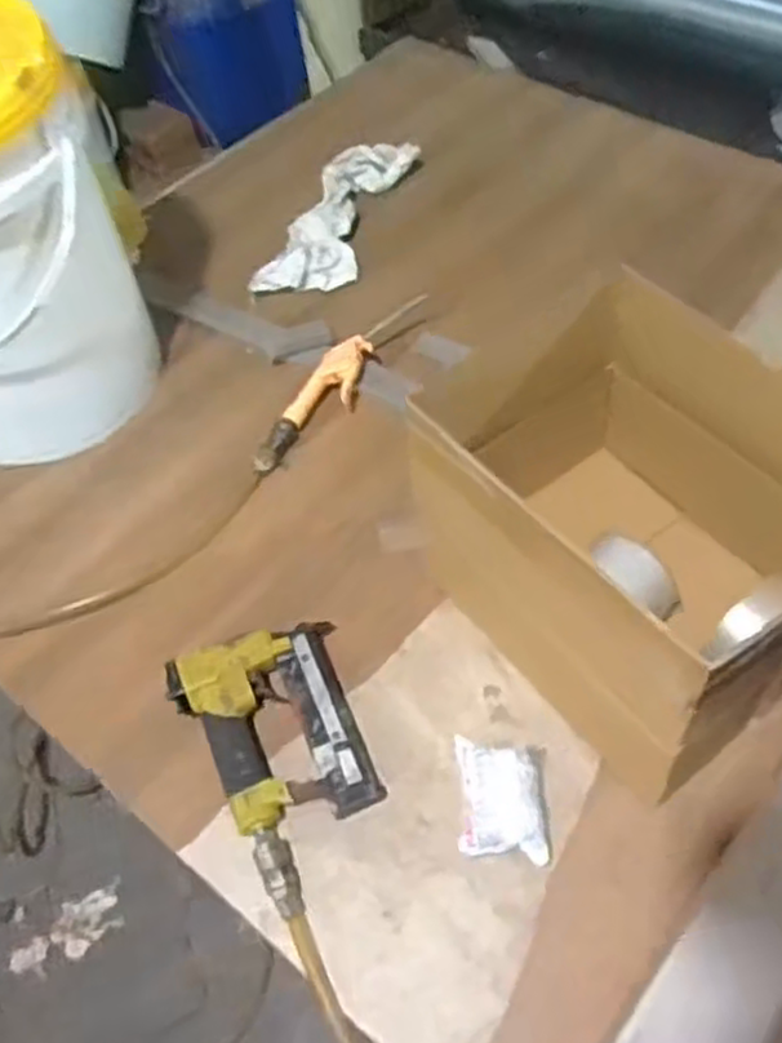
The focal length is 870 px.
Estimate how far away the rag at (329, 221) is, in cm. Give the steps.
Edge pixels: (249, 291), (420, 148)
Physical size across the line of sight ≈ 30.1 cm
Apparent size = √((420 - 249)² + (291 - 148)²) = 223 px
Depth = focal length × physical size / apparent size = 870 × 30.1 / 223 = 117.4 cm
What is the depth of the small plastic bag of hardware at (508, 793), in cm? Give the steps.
Edge pixels: (455, 735), (549, 863)
Physical size across the line of sight ≈ 12.9 cm
Apparent size = √((549 - 455)² + (863 - 735)²) = 159 px
Depth = focal length × physical size / apparent size = 870 × 12.9 / 159 = 70.6 cm
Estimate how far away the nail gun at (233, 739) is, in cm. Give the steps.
Edge pixels: (280, 631), (340, 818)
Physical size across the line of sight ≈ 17.1 cm
Apparent size = √((340 - 280)² + (818 - 631)²) = 196 px
Depth = focal length × physical size / apparent size = 870 × 17.1 / 196 = 75.9 cm
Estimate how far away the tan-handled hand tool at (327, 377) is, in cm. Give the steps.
Edge pixels: (427, 295), (259, 476)
Physical size across the line of sight ≈ 28.1 cm
Apparent size = √((427 - 259)² + (476 - 295)²) = 247 px
Depth = focal length × physical size / apparent size = 870 × 28.1 / 247 = 99.0 cm
